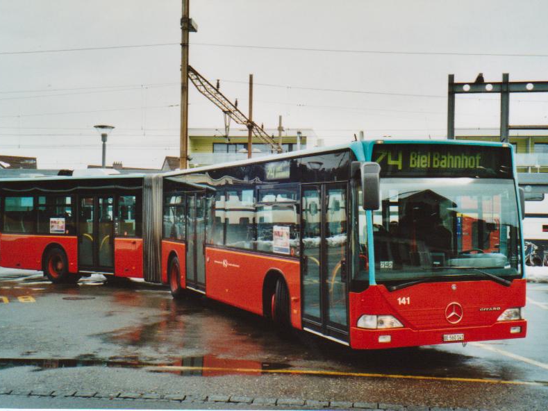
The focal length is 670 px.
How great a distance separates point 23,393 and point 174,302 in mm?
7643

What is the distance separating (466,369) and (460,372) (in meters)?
0.20

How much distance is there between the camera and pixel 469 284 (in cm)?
807

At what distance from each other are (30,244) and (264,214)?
1102 cm

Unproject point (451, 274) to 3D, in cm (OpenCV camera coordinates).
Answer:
(211, 82, 798)

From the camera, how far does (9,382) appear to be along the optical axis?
7446mm

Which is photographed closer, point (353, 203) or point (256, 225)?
point (353, 203)

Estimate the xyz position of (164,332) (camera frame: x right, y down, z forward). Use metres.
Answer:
(-1.77, 2.06, 10.76)

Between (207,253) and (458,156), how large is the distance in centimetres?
626

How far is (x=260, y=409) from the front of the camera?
646 centimetres

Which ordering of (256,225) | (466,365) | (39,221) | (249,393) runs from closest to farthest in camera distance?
(249,393)
(466,365)
(256,225)
(39,221)

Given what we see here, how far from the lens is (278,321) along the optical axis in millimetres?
10173

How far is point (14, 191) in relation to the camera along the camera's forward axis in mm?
19628

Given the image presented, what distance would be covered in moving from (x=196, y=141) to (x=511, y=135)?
24.8 m

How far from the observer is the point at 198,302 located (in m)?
14.6

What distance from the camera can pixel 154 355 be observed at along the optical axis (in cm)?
901

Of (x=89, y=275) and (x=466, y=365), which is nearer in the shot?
(x=466, y=365)

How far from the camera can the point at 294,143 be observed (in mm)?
54233

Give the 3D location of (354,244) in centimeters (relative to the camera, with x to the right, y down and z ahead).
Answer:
(95, 46, 784)

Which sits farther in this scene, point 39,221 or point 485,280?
point 39,221

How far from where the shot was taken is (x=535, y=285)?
729 inches

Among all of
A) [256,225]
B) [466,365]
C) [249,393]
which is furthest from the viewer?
[256,225]

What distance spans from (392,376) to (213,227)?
19.0 feet
